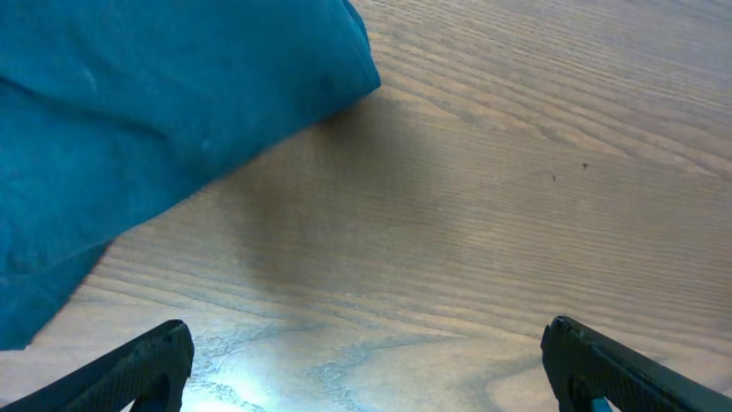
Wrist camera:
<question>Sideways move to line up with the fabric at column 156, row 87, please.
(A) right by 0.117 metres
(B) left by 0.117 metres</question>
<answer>(B)</answer>
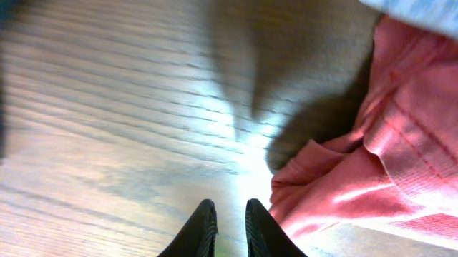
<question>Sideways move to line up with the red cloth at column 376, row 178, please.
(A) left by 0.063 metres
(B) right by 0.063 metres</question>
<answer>(B)</answer>
